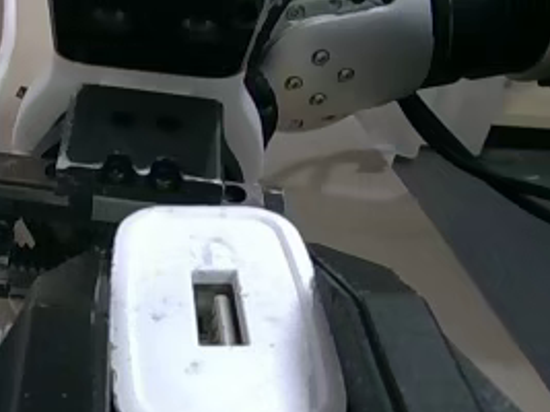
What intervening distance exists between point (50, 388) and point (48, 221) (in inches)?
4.50

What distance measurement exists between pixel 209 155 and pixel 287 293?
0.088 metres

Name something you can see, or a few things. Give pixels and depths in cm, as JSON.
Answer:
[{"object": "white charger", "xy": [211, 336], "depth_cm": 8.8}]

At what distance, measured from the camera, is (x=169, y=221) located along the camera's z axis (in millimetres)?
97

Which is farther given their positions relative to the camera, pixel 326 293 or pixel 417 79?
pixel 417 79

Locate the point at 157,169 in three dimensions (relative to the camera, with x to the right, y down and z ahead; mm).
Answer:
(-24, -7, 167)

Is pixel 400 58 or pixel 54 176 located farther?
pixel 400 58

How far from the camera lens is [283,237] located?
98 millimetres

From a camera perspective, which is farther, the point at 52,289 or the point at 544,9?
the point at 544,9

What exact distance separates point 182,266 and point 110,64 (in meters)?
0.093

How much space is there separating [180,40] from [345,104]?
0.387ft

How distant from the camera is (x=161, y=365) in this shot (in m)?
0.078

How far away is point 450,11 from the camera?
0.877ft

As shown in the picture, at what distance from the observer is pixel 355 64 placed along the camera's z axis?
26.5 cm

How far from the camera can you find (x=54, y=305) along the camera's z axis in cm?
7.9

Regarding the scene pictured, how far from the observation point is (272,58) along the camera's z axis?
25.7 cm

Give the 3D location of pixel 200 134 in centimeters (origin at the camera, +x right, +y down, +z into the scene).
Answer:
(-1.6, -1.5, 17.6)

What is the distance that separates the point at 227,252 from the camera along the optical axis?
94 mm
